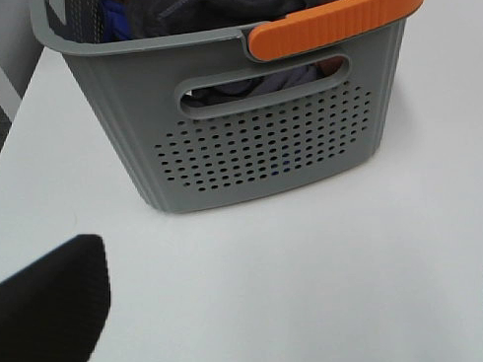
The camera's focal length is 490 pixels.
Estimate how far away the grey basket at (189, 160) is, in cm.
35.4
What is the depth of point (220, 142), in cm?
36.0
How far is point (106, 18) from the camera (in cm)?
50.1
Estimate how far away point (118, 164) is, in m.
0.47
